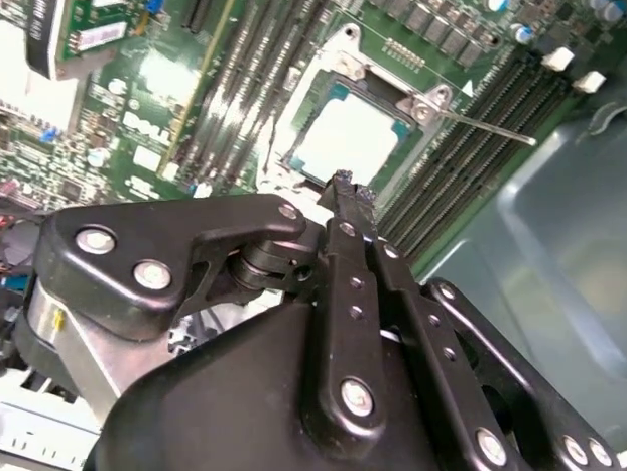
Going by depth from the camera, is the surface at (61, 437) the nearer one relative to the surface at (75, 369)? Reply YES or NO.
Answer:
NO.
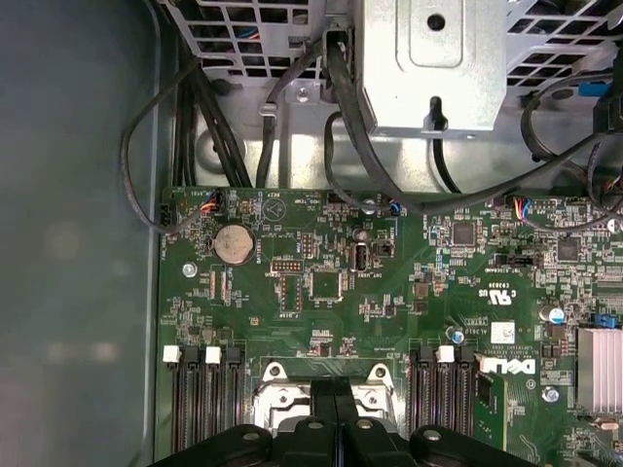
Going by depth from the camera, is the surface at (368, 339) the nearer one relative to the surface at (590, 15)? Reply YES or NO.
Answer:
NO.
